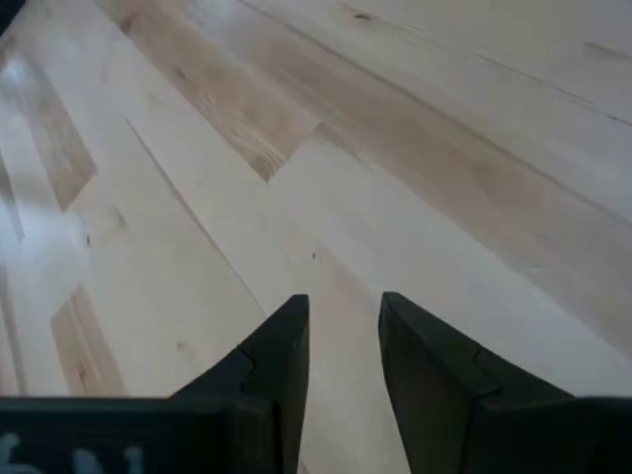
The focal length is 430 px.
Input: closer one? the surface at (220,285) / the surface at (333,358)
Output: The surface at (333,358)
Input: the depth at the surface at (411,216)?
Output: 0.180 m
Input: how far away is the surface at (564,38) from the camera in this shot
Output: 0.173 m
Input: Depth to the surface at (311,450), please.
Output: 0.167 m
